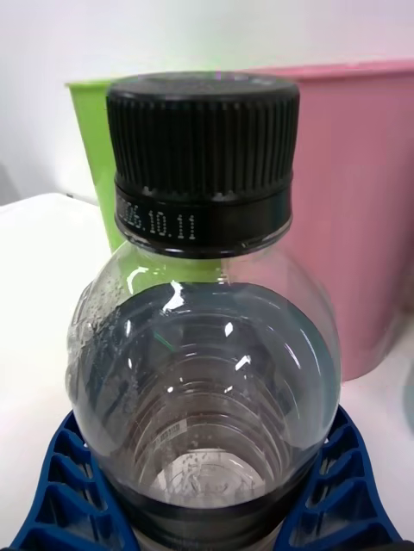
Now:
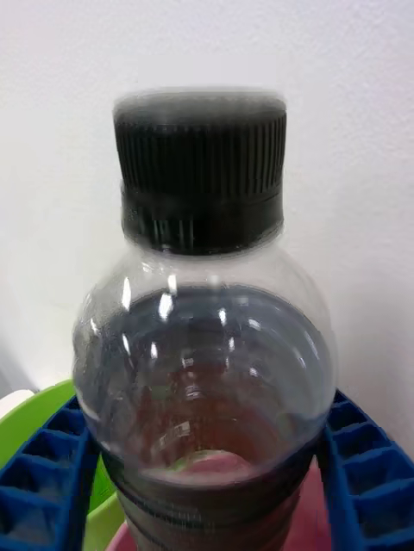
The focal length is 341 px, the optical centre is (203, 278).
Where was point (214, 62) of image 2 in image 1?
out of view
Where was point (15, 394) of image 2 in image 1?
[42, 196]
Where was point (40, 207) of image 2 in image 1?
out of view
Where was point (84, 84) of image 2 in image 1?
out of view
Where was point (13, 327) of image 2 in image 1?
[52, 110]
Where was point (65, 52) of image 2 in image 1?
out of view
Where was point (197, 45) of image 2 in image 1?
out of view
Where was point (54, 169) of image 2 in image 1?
out of view
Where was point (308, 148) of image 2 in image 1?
out of view
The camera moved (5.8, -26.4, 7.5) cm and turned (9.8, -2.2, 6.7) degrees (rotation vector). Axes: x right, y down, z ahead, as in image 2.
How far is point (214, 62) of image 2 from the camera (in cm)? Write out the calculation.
In image 1: out of view, so can't triangulate
Estimated depth ≈ 26.3 cm
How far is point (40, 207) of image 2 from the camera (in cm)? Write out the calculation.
In image 1: out of view, so can't triangulate
Estimated depth ≈ 41.6 cm
